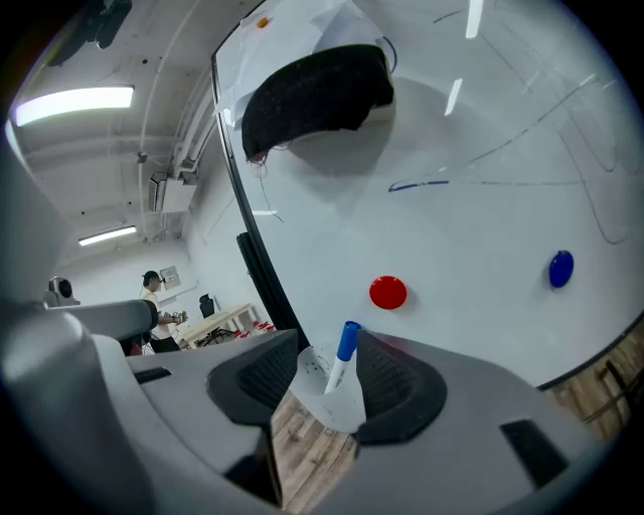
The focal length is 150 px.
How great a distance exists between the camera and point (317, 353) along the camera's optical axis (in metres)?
0.182

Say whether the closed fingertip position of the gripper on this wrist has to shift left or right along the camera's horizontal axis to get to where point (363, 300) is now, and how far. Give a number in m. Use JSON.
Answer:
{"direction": "right", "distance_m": 0.043}

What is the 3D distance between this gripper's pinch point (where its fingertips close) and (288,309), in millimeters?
97

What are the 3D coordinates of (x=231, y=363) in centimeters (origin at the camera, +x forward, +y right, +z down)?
(4.4, -3.4, 4.0)

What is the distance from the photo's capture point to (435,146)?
7.7 centimetres

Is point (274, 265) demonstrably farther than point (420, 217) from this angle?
Yes

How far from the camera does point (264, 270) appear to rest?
0.628 feet

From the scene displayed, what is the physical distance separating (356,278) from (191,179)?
3.146 meters

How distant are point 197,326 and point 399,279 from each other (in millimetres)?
2833

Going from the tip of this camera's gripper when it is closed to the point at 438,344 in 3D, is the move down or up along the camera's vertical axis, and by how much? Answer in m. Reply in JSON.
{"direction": "down", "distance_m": 0.027}

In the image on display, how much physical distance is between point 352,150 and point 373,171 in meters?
0.025

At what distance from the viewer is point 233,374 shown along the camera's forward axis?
0.132ft

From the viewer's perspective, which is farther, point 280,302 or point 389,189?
point 280,302

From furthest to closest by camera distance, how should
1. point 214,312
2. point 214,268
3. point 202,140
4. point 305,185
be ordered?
point 214,312 > point 214,268 > point 202,140 > point 305,185

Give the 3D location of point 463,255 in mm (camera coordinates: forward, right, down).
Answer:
(85, 98, 0)

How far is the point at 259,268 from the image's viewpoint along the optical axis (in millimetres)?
192

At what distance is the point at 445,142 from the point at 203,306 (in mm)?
4177

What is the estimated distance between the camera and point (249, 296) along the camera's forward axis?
87.04 inches

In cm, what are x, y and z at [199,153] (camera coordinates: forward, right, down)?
(139.8, -158.7, -130.7)

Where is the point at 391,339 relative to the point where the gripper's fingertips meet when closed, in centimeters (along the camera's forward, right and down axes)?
(-2.6, 4.8, -0.2)

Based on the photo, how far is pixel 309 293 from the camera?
0.164 m

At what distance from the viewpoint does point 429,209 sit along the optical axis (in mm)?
91

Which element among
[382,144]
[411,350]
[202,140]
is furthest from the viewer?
[202,140]

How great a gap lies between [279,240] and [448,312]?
17.6 centimetres

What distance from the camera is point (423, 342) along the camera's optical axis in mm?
112

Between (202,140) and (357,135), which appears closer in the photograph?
(357,135)

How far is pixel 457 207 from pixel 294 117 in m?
0.120
